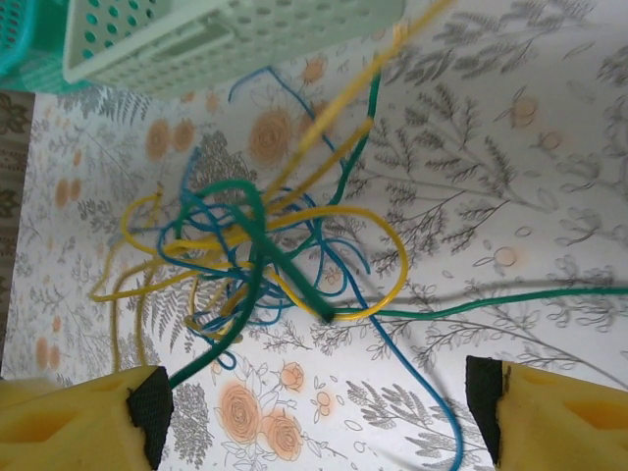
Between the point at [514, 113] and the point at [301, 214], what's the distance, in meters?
0.126 meters

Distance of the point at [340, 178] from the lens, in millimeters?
232 millimeters

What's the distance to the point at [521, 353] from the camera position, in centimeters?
16.8 centimeters

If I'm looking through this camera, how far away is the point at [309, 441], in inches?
9.0 inches

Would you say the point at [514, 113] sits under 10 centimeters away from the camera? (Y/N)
N

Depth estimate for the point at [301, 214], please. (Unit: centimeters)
23.8 centimeters

